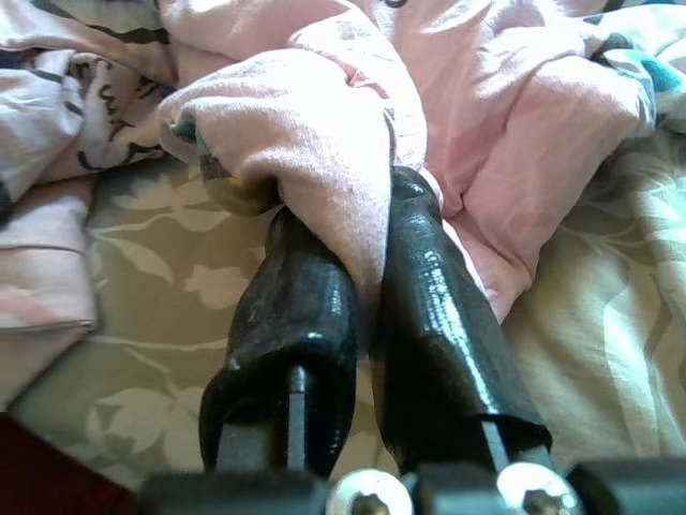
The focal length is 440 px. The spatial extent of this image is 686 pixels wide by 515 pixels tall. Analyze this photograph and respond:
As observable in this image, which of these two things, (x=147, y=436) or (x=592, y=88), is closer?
(x=592, y=88)

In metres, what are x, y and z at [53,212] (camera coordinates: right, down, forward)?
(-0.157, -0.022, 0.235)

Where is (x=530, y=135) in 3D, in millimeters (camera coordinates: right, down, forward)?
(74, -46, 164)

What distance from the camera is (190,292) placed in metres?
0.21

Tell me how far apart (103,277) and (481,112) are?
20.1 cm

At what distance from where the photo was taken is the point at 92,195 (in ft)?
0.83

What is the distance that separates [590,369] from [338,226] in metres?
0.15

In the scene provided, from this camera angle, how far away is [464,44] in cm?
17.6

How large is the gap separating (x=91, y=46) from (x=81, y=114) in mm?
44

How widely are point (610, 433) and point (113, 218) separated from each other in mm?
257

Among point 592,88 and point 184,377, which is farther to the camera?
point 184,377

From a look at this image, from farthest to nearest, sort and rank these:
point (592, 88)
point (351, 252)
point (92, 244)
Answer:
point (92, 244) → point (592, 88) → point (351, 252)

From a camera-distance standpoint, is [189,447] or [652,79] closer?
[652,79]

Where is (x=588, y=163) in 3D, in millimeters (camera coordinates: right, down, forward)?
(94, -34, 158)

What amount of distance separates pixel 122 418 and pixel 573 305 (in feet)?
0.69

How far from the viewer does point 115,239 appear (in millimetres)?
233

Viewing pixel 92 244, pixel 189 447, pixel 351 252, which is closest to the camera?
pixel 351 252

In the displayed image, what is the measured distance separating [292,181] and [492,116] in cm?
13.3

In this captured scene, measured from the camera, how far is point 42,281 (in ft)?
0.71

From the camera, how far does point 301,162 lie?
0.204 feet

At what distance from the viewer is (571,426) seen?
0.506 ft

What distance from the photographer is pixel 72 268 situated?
0.741ft

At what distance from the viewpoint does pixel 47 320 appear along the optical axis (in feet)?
0.69
